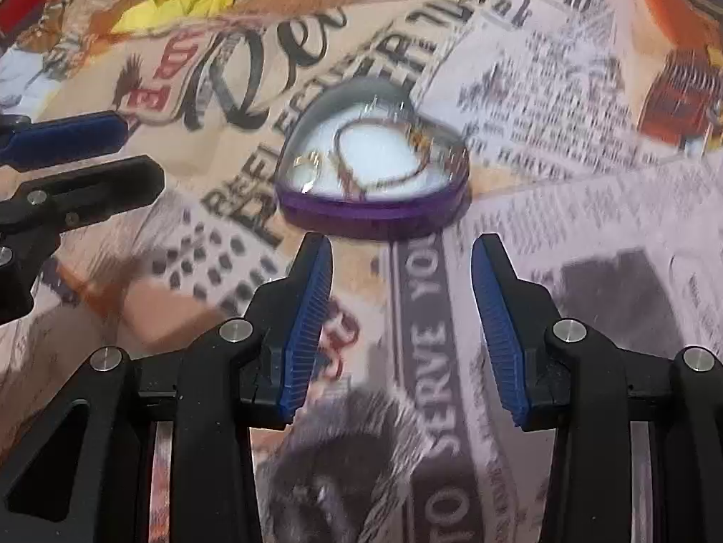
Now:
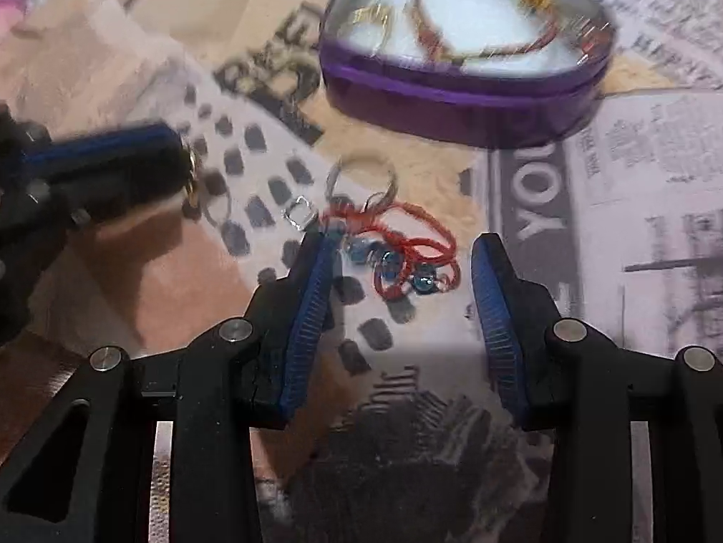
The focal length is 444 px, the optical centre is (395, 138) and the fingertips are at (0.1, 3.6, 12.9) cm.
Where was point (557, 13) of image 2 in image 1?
[430, 148]
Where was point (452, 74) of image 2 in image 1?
[361, 199]
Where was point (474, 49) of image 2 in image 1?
[372, 182]
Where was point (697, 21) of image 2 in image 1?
[552, 129]
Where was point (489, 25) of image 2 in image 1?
[383, 163]
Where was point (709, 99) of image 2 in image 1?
[556, 189]
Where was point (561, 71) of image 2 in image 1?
[434, 188]
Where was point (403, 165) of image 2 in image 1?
[335, 254]
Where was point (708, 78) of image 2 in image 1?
[557, 172]
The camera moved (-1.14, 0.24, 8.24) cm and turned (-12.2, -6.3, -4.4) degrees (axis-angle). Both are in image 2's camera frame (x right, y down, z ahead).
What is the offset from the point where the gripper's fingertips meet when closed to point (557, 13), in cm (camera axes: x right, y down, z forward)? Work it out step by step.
Match in image 1: (430, 148)
Lens distortion: too large to triangulate
Depth by eye ≈ 14.5 cm
Right of the camera ≈ 5.7 cm
Down from the camera ≈ -4.4 cm
From the fingertips = (right, down, depth) - fingertips = (5.7, -4.4, 14.5) - (0.1, 3.6, 12.9) = (5.6, -8.0, 1.6) cm
Would the fingertips close on that exact spot? no
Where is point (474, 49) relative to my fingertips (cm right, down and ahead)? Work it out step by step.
Match in image 1: (372, 182)
Lens distortion: small
Corrected for the turn = (372, 182) rotated by (12.2, 6.3, 4.4) degrees = (421, 87)
Disparity in x = 421 - 474 = -53 px
Pixels from centre = 421 - 395 = 26 px
Depth = (focal length × move right - pixels from centre × move ahead) / disparity = (444 × (-1.14) - 26 × 8.24) / (-53) = (-506.16 - 214.24) / (-53) = -720.4 / (-53) = 13.6 cm
Right of the camera = (x - centre x) × depth / focal length = (474 - 395) × 13.6 / 444 = 2.4 cm
Down from the camera = (y - centre y) × depth / focal length = (49 - 138) × 13.6 / 444 = -2.7 cm
From the fingertips = (right, down, depth) - fingertips = (2.4, -2.7, 13.6) - (0.1, 3.6, 12.9) = (2.3, -6.3, 0.7) cm
Would the fingertips close on that exact spot? no
